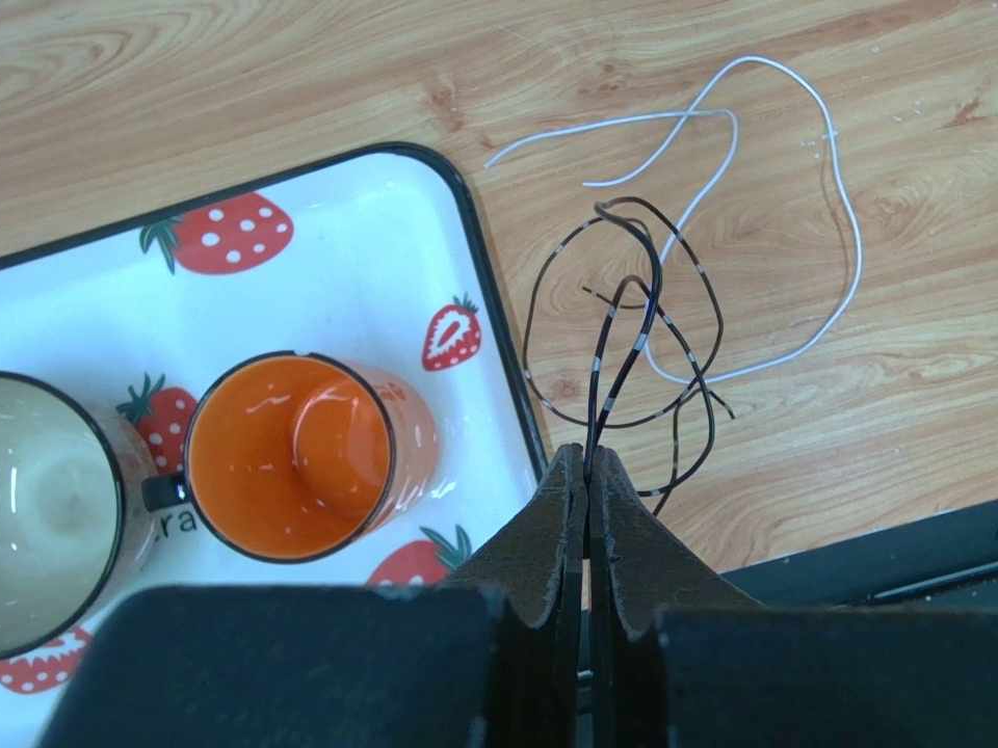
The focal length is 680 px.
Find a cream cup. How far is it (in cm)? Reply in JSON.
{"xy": [11, 514], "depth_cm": 34.3}
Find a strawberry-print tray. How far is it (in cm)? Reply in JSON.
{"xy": [387, 234], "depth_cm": 36.3}
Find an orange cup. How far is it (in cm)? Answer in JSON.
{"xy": [293, 452], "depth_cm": 35.1}
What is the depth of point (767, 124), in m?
0.36
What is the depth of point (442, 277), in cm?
36.1
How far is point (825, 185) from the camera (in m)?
0.36
